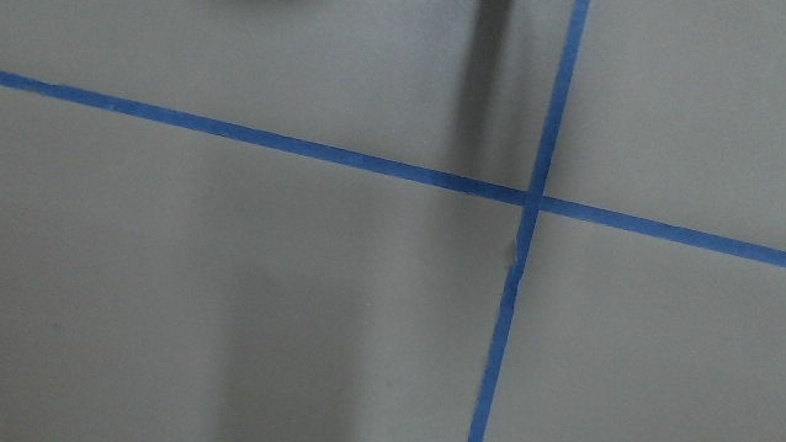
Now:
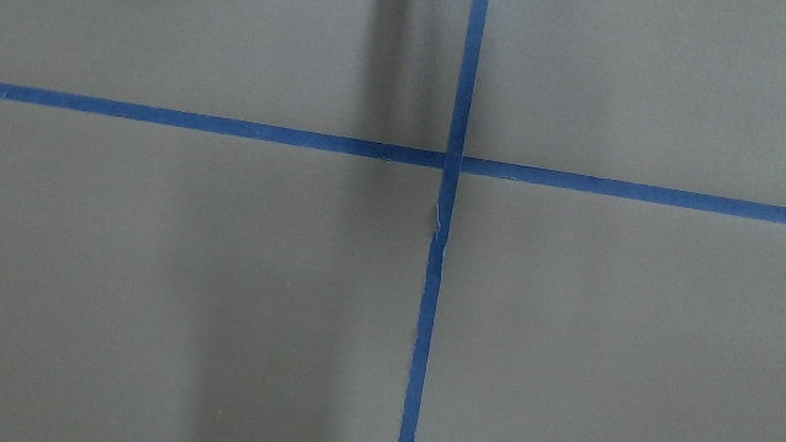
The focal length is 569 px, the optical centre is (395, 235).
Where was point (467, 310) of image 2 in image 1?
[537, 343]
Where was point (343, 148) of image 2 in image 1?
[429, 180]
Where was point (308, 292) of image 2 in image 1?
[387, 314]
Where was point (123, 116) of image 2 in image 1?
[224, 135]
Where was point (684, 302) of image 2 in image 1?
[746, 350]
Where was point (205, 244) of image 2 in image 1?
[292, 261]
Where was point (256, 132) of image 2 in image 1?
[348, 159]
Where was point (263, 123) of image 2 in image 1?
[355, 151]
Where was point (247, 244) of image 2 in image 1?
[332, 264]
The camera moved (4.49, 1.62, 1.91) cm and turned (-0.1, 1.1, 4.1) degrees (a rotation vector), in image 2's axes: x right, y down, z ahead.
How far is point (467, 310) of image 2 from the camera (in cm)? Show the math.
Same point in image 1: (537, 343)
Lens distortion: small
Corrected for the turn = (537, 343) rotated by (0.1, -1.1, -4.1) degrees = (533, 331)
Shift in x = 533 - 467 = 66 px
Pixels from centre = 533 - 395 = 138 px
Depth = (focal length * move right - pixels from centre * move ahead) / shift = (569 * 4.49 - 138 * 1.91) / 66 = (2554.81 - 263.58) / 66 = 2291.23 / 66 = 34.7 cm
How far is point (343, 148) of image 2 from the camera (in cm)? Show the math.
Same point in image 1: (429, 180)
Lens distortion: small
Corrected for the turn = (429, 180) rotated by (0.1, -1.1, -4.1) degrees = (414, 177)
Shift in x = 414 - 343 = 71 px
Pixels from centre = 414 - 395 = 19 px
Depth = (focal length * move right - pixels from centre * move ahead) / shift = (569 * 4.49 - 19 * 1.91) / 71 = (2554.81 - 36.29) / 71 = 2518.52 / 71 = 35.5 cm
